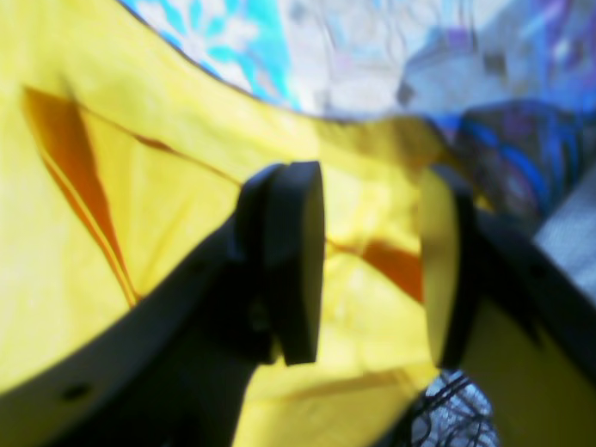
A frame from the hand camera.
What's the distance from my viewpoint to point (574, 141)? 148 mm
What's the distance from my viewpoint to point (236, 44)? 201 mm
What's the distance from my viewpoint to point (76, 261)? 272 mm
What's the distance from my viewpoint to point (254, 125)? 205 mm
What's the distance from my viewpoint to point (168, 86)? 222 mm
